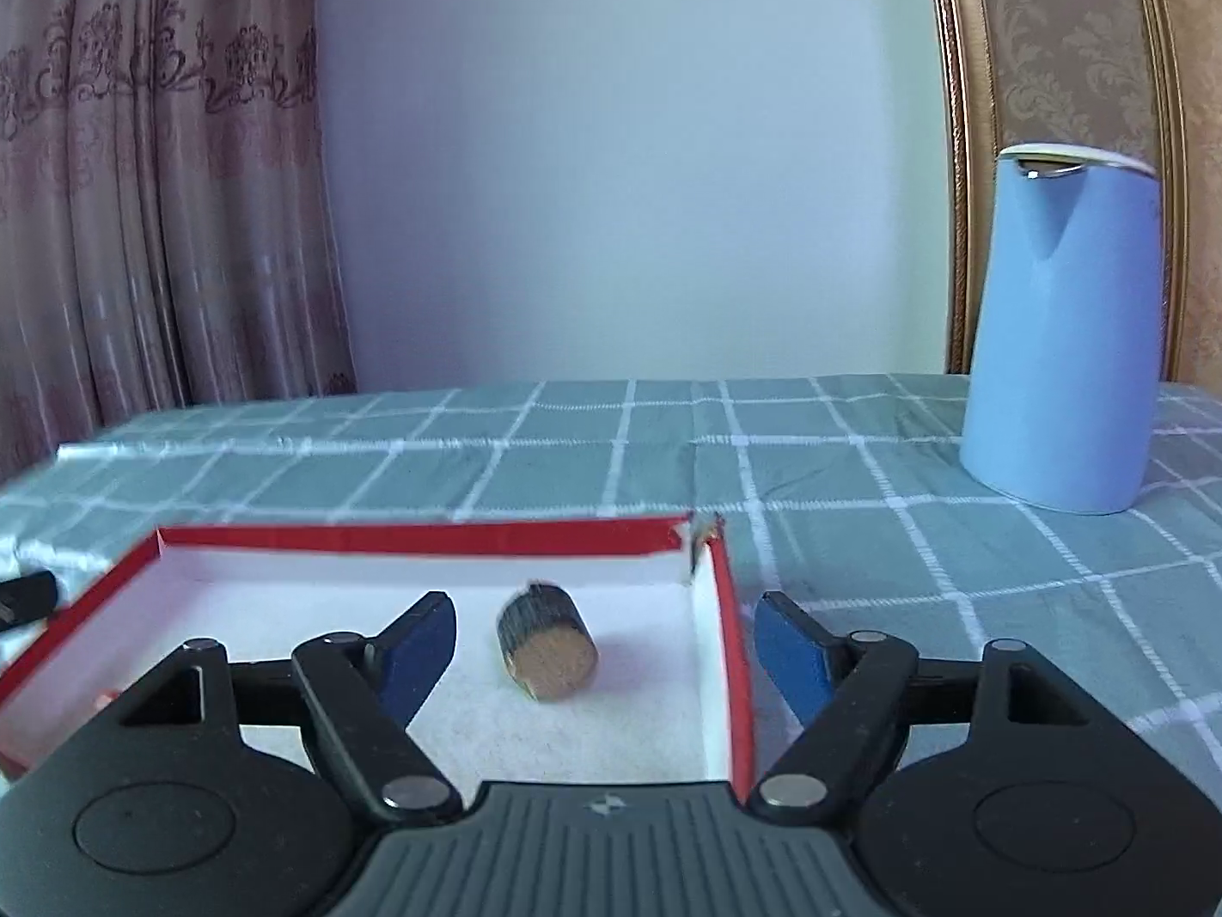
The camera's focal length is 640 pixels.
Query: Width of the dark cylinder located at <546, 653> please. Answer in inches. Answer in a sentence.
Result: The real-world width of the dark cylinder located at <546, 653> is close to 1.3 inches.
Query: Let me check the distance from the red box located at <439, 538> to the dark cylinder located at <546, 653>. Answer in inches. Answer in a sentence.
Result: A string stretched from the red box located at <439, 538> to the dark cylinder located at <546, 653> would measure 4.1 inches.
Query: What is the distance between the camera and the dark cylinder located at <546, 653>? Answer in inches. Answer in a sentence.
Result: The depth of the dark cylinder located at <546, 653> is 9.1 inches.
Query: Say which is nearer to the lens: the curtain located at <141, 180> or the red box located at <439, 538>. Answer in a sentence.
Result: Depth-wise, of the curtain located at <141, 180> and the red box located at <439, 538>, the nearer is the red box.
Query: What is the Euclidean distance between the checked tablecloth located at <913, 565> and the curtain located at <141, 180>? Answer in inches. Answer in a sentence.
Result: In the real scene, the checked tablecloth located at <913, 565> and the curtain located at <141, 180> are separated by 47.9 inches, point to point.
